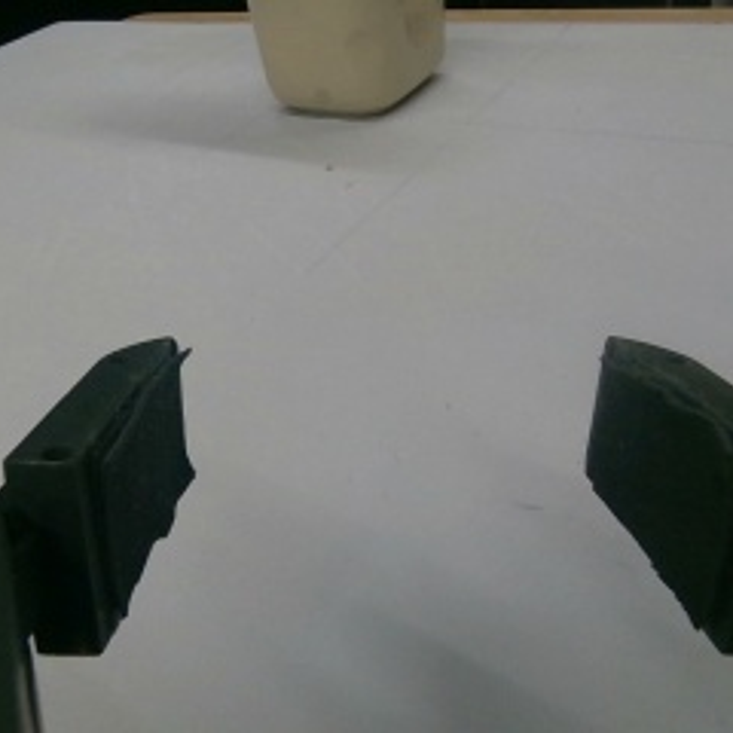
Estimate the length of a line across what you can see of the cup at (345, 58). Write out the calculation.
True span ≈ 9.4 cm
Endpoints: (261, 58), (441, 58)
Span in pixels = 441 - 261 = 180 px
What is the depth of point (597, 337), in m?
0.19
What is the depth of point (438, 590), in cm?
14.1
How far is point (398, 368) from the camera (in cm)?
19.6
